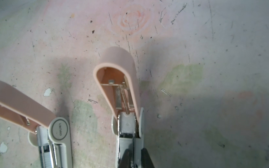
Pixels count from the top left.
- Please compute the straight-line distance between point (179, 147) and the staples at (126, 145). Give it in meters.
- The distance of point (179, 147) from the staples at (126, 145) is about 0.052 metres.
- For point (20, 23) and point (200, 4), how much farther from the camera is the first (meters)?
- The extra depth of point (20, 23) over point (200, 4) is 0.051 metres.
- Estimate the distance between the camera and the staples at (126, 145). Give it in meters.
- The staples at (126, 145) are at a depth of 0.092 metres.
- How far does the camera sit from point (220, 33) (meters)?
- Measured from the camera, point (220, 33) is 0.118 metres away.
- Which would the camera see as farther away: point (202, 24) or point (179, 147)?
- For point (202, 24) versus point (179, 147), the deeper object is point (202, 24).
